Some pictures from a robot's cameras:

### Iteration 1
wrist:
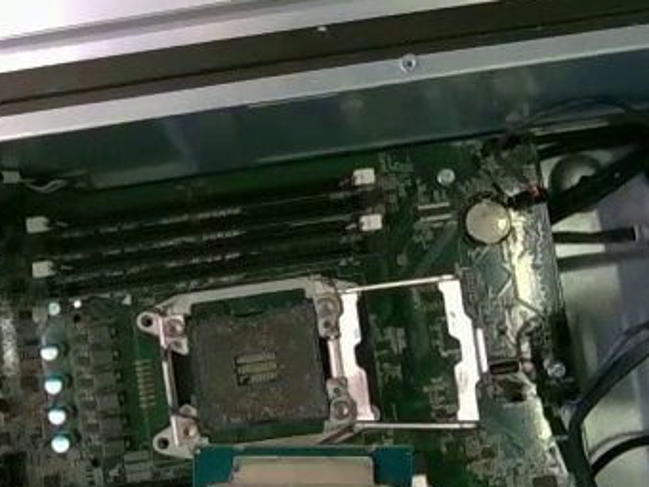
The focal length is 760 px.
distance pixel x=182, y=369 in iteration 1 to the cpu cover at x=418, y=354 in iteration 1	10.8 centimetres
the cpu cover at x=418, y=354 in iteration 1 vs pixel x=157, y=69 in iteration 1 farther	the cpu cover at x=418, y=354 in iteration 1

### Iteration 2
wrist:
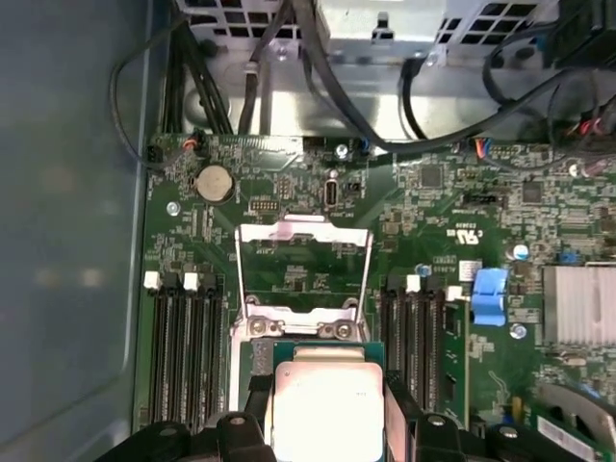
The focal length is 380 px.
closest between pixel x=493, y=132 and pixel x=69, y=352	pixel x=69, y=352
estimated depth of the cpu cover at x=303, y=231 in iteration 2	21.4 centimetres
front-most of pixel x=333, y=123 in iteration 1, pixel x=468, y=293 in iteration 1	pixel x=333, y=123 in iteration 1
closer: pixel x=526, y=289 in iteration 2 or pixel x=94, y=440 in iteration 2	pixel x=94, y=440 in iteration 2
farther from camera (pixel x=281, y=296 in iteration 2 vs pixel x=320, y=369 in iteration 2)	pixel x=281, y=296 in iteration 2
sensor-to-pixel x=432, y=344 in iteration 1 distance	35.0 centimetres
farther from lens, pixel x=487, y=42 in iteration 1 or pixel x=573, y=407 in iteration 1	pixel x=573, y=407 in iteration 1
